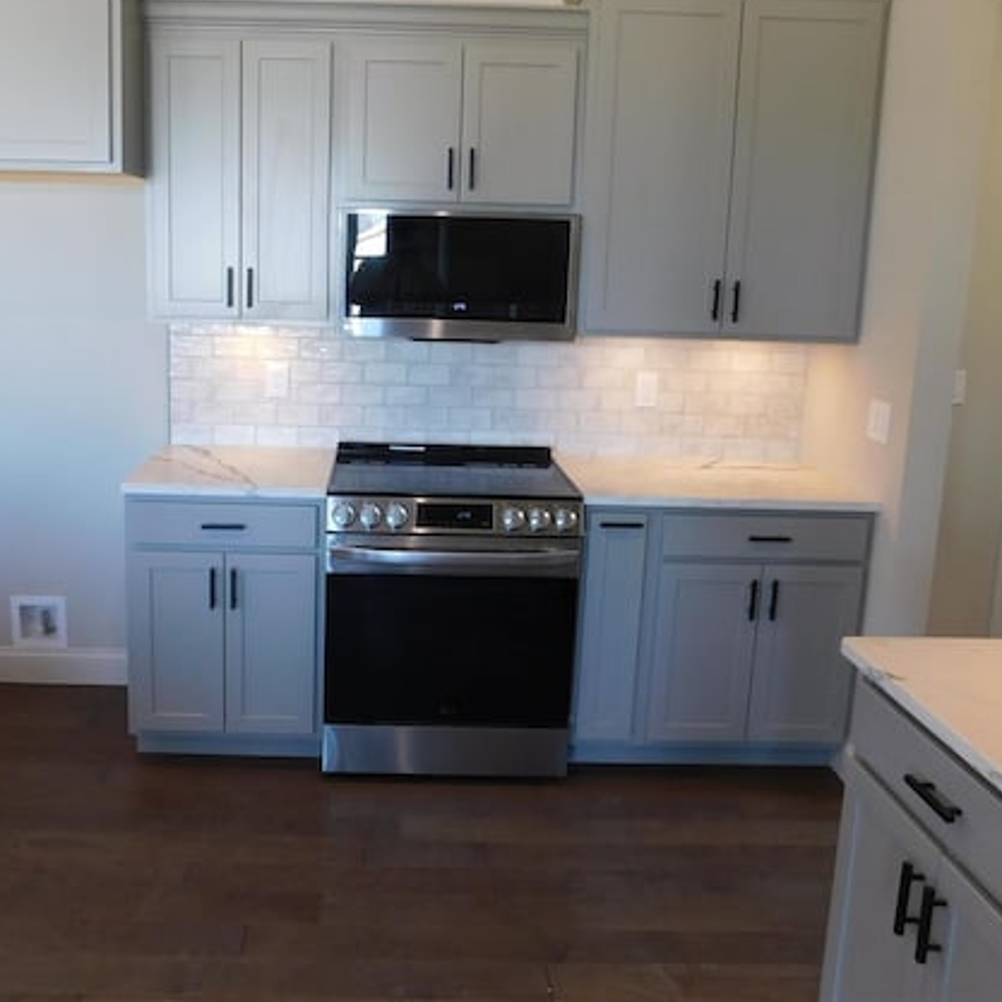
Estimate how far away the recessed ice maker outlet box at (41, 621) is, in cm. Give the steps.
Edges: (11, 621), (66, 621)
True size ≈ 22.0 cm
Apparent size = 66 - 11 = 55 px
Focal length ≈ 910 px
Depth = focal length × true size / apparent size = 910 × 22.0 / 55 = 364.0 cm
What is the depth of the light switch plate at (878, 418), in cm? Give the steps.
Edges: (881, 399), (877, 443)
True size ≈ 14.4 cm
Apparent size = √((881 - 877)² + (443 - 399)²) = 44 px
Depth = focal length × true size / apparent size = 910 × 14.4 / 44 = 297.8 cm
